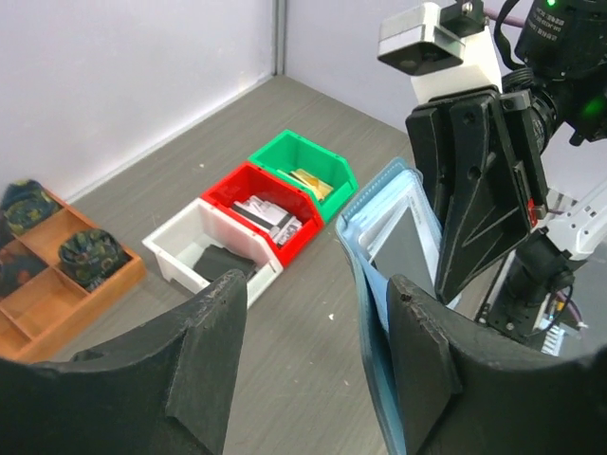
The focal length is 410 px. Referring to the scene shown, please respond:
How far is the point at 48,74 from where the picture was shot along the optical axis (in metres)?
0.66

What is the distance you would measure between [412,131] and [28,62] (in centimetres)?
62.3

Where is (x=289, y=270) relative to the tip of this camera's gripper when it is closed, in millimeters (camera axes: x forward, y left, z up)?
(553, 27, -55)

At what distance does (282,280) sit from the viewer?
688mm

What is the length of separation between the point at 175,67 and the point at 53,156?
29.4 centimetres

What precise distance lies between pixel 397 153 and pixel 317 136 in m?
0.19

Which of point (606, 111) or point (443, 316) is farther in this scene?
point (606, 111)

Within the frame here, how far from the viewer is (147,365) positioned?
0.219 feet

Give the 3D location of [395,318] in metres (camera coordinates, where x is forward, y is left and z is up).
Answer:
(0.122, -0.028, -0.028)

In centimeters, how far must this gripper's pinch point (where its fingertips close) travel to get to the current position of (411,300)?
4.7

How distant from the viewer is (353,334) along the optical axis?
2.080 ft

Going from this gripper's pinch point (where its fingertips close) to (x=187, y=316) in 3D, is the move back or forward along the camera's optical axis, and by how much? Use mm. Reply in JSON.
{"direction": "back", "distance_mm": 50}

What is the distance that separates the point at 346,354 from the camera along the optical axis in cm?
61.1

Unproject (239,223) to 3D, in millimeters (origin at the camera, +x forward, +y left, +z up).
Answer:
(657, 101, 7)

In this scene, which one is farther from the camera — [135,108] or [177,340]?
[135,108]

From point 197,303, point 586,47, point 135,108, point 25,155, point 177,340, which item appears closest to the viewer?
point 177,340

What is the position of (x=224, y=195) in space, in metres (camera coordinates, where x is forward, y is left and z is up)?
(0.734, 0.140, 0.056)

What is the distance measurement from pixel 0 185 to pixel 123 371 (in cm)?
77.8

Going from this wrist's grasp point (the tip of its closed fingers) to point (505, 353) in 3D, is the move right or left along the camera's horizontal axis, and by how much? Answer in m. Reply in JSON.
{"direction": "right", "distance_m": 0.032}

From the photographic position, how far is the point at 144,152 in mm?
867

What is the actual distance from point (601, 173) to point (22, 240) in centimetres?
105.2

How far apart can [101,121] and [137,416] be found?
820 mm

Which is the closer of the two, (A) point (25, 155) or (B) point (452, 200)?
(B) point (452, 200)

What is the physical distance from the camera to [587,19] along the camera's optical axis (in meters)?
0.24

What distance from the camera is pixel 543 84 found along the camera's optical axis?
0.911 feet

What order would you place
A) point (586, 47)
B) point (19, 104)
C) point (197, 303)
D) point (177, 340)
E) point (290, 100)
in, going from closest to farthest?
1. point (177, 340)
2. point (197, 303)
3. point (586, 47)
4. point (19, 104)
5. point (290, 100)

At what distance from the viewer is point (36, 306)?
2.028 feet
